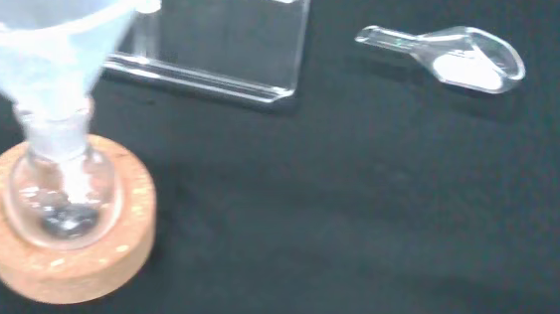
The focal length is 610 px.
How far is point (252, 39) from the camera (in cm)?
39.3
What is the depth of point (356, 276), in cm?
31.5
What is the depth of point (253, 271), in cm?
30.9
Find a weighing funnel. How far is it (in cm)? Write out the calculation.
Location: (450, 58)
Edge pixels: (360, 31), (525, 72)
Apparent span = sqrt((525 - 360)^2 + (72 - 31)^2) = 170 px
Actual span: about 11.1 cm
Depth = focal length * actual span / apparent span = 610 * 11.1 / 170 = 39.8 cm
